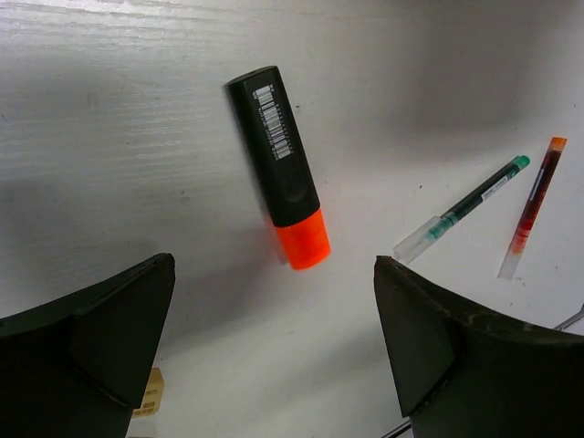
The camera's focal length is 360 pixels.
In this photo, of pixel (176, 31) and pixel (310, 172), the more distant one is pixel (310, 172).
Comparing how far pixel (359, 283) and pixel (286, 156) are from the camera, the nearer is pixel (286, 156).
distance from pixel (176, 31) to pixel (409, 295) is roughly 13 cm
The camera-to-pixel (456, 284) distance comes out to 32 cm.
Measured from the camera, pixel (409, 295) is 11 cm away.
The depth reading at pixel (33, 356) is 7 cm.
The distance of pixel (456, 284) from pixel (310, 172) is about 22 cm.
